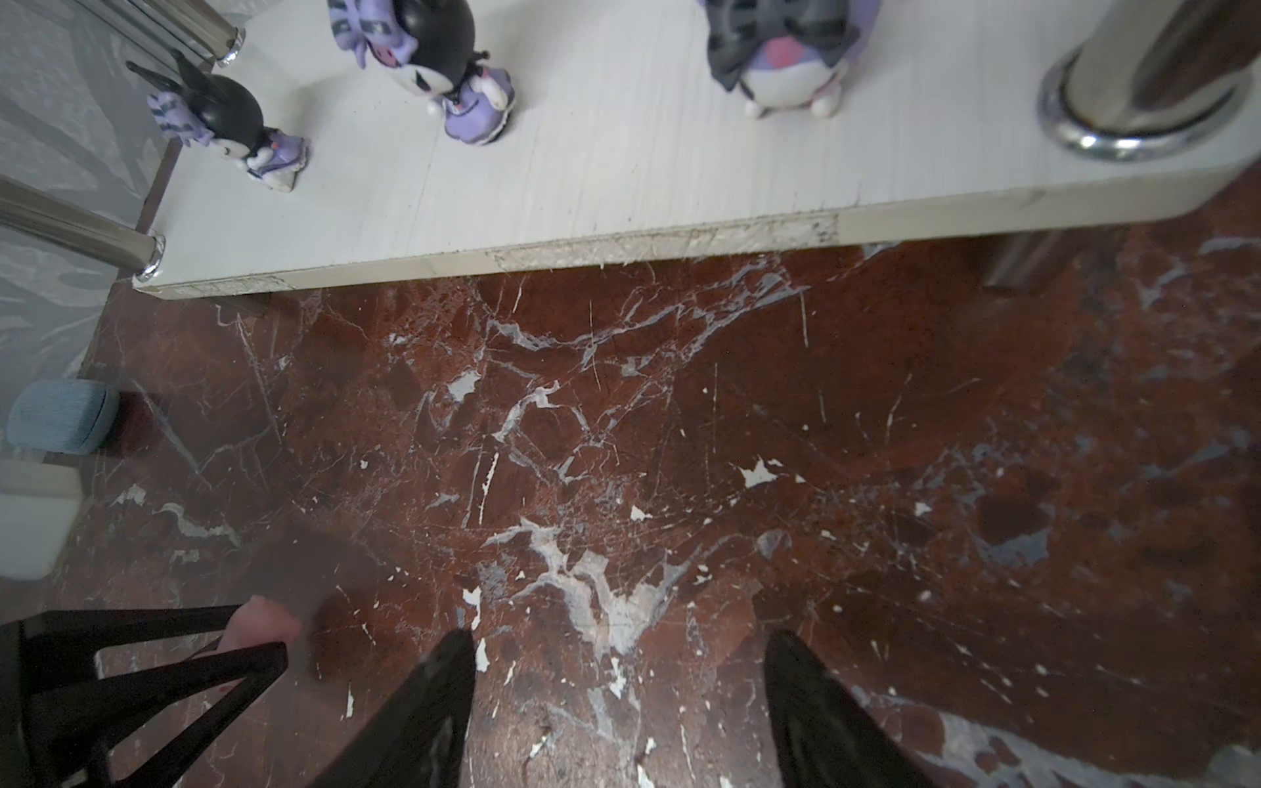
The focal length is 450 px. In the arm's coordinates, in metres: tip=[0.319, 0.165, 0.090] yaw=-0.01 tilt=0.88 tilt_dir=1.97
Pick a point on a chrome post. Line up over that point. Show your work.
Chrome post: pixel (1114, 124)
Where the gripper would land: (703, 608)
Gap right in the image: about 0.108 m
Gap up in the image: about 0.095 m
Image right, in the arm's axes = (cos(yaw), sin(yaw)) = (cos(-0.01), sin(-0.01)) = (1.000, -0.010)
Image up, in the arm's axes = (-sin(yaw), cos(yaw)) = (0.010, 1.000)
Move = gap right * image right + gap up * image up = 0.108 * (1.000, -0.010) + 0.095 * (0.010, 1.000) = (0.109, 0.094) m
Target = tip + move = (0.319, 0.165) + (0.109, 0.094) = (0.428, 0.259) m
Distance to move = sqrt(0.109^2 + 0.094^2) = 0.144 m
Lined up already (within 0.02 m)? 0.144 >= 0.02, so no
